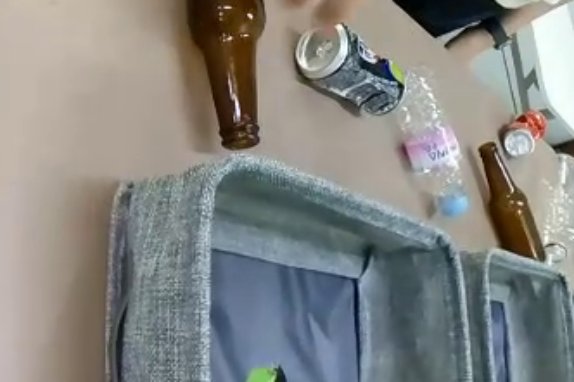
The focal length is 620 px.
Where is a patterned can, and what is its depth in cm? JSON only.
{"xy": [336, 61], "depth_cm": 49.7}
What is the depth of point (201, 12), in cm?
39.6
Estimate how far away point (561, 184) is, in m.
1.138
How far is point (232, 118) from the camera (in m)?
0.399
